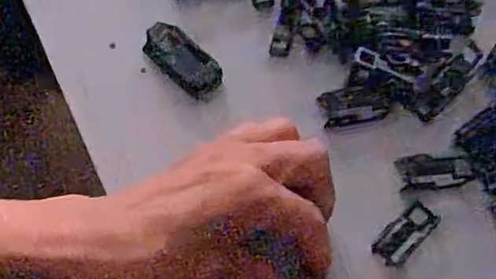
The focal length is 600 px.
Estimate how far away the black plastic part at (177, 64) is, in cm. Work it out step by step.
Endpoints: (147, 29), (216, 90)
Actual span ~ 5.3 cm
Span in pixels = sqrt((216 - 147)**2 + (90 - 29)**2) = 92 px
Distance = focal length * actual span / span in pixels = 600 * 5.3 / 92 = 34.6 cm
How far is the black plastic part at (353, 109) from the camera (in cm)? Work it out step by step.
Endpoints: (323, 111), (387, 98)
Actual span ~ 3.7 cm
Span in pixels = sqrt((387 - 323)**2 + (111 - 98)**2) = 65 px
Distance = focal length * actual span / span in pixels = 600 * 3.7 / 65 = 34.2 cm
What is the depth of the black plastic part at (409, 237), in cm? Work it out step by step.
Endpoints: (431, 211), (384, 264)
Actual span ~ 4.0 cm
Span in pixels = sqrt((431 - 384)**2 + (264 - 211)**2) = 71 px
Distance = focal length * actual span / span in pixels = 600 * 4.0 / 71 = 33.8 cm
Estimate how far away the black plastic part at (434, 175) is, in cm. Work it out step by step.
Endpoints: (397, 173), (471, 168)
Actual span ~ 4.2 cm
Span in pixels = sqrt((471 - 397)**2 + (173 - 168)**2) = 74 px
Distance = focal length * actual span / span in pixels = 600 * 4.2 / 74 = 34.1 cm
